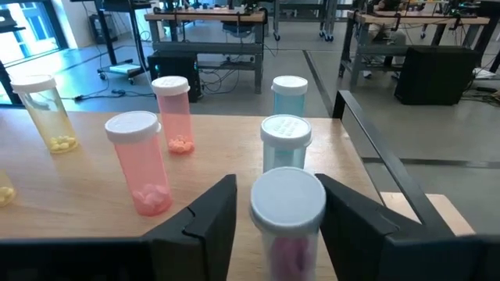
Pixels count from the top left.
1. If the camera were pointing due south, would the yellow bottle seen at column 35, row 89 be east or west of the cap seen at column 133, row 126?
east
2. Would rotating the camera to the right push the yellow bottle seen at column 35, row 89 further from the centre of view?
yes
